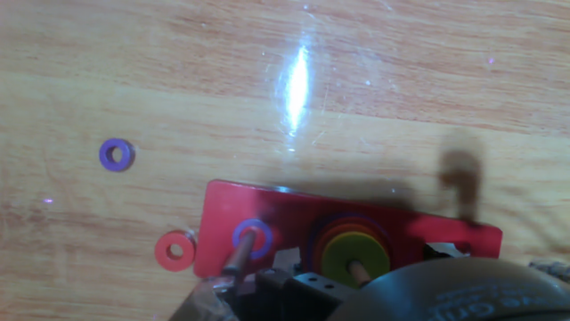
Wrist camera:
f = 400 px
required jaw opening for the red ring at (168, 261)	0.9 in
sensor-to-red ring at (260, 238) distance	9.6 in
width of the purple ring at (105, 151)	0.8 in
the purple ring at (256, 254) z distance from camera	9.6 in
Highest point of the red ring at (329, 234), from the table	1.4 in
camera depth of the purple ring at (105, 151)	9.7 in
